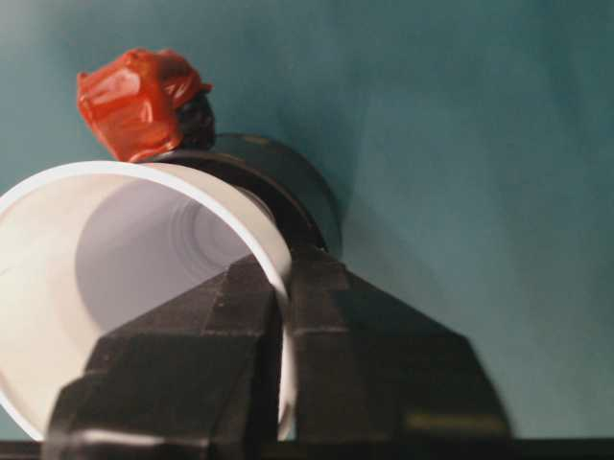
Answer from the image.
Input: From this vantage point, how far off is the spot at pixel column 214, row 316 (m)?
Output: About 0.079 meters
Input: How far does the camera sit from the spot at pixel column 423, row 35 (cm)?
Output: About 19.6 centimeters
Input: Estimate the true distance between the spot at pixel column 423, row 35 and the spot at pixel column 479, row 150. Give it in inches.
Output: About 1.7 inches
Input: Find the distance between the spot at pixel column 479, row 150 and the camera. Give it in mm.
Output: About 206 millimeters
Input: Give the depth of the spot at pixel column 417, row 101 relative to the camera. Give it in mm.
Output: About 203 millimeters
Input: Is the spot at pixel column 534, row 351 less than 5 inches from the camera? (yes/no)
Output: No
